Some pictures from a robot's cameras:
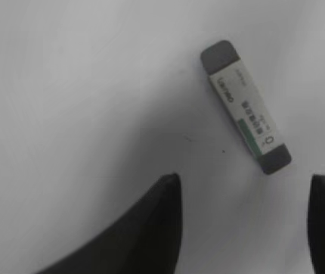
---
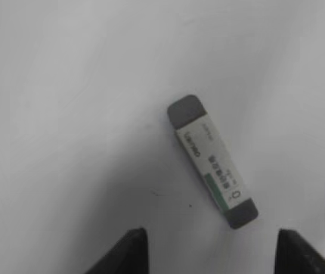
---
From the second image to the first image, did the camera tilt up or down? down
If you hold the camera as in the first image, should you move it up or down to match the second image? up
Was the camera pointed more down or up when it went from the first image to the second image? up
